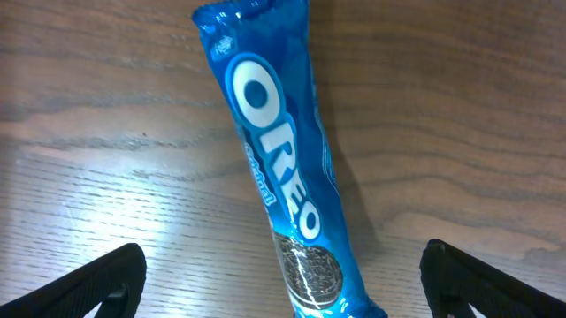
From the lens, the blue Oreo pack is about 12 centimeters away.
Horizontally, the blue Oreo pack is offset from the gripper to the left.
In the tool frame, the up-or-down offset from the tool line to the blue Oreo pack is 7 centimeters up.
